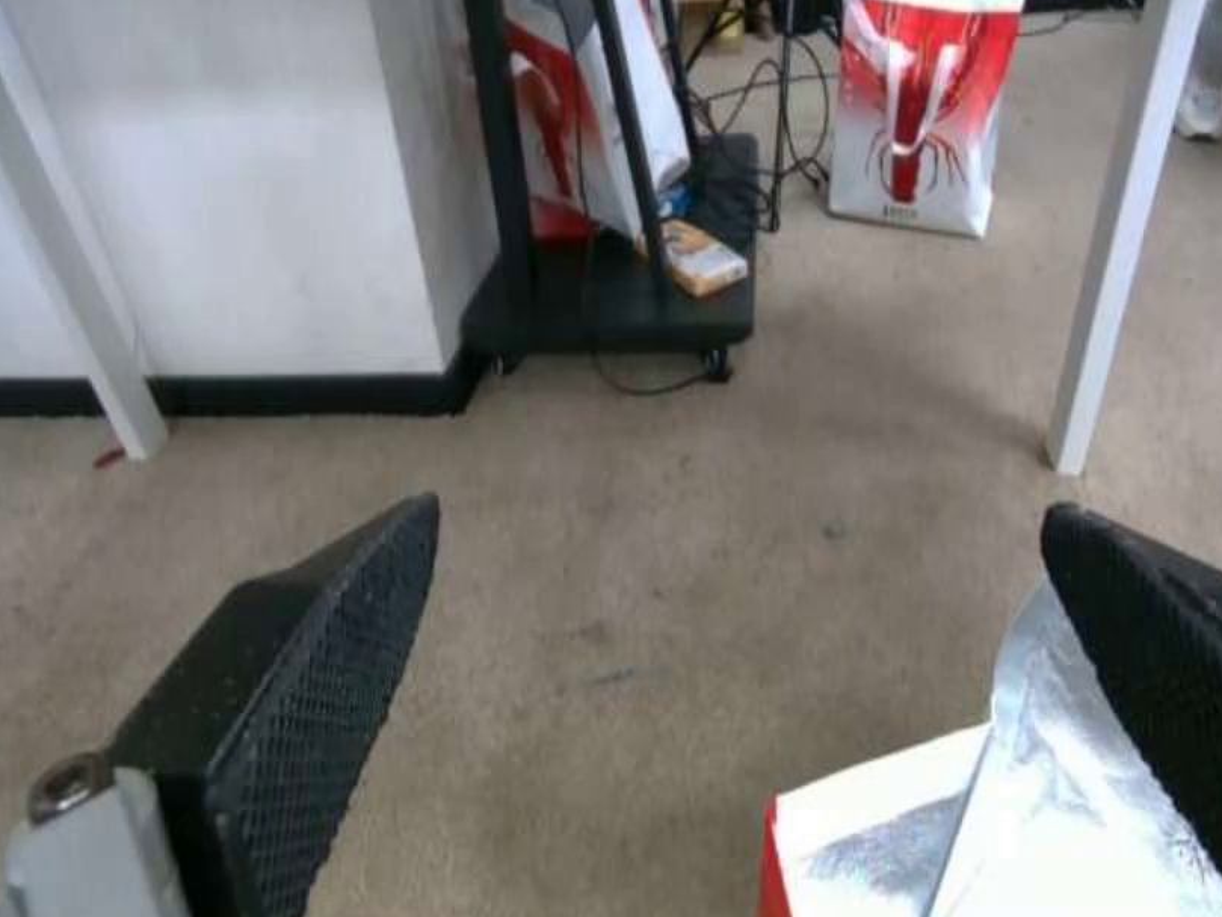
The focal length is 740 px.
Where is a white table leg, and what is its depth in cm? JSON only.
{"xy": [1097, 334], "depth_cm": 79.1}
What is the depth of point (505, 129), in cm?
96.9
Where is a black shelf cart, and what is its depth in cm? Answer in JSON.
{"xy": [549, 299], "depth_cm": 108.2}
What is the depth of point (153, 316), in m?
1.004
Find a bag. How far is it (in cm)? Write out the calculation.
Location: (926, 47)
Edges: (840, 89), (996, 113)
Size in pixels = √((996 - 840)² + (113 - 89)²) = 158 px
Physical size ≈ 26.6 cm
Depth = focal length × physical size / size in pixels = 740 × 26.6 / 158 = 124.6 cm
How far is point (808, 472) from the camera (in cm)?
90.3
